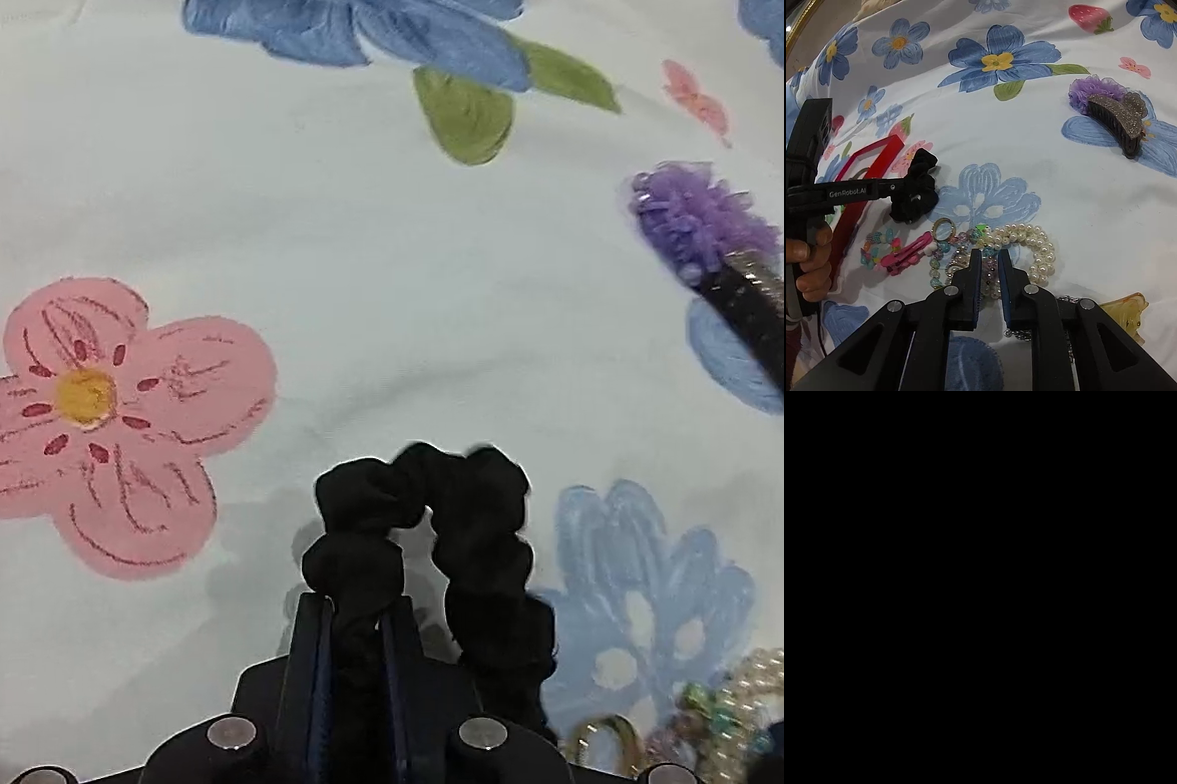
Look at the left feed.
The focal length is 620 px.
lens-to-point x=703, y=418 distance (metres): 0.209
true distance point x=392, y=183 to point x=767, y=769 (metres): 0.220
closest between point x=392, y=183 and point x=649, y=277: point x=392, y=183
true distance point x=41, y=574 to point x=649, y=277 (metres): 0.245
depth margin point x=743, y=393 over point x=767, y=769 (metres): 0.101
distance from camera to point x=41, y=574 (metres): 0.112
point x=519, y=9 distance from point x=703, y=418 (metres): 0.294
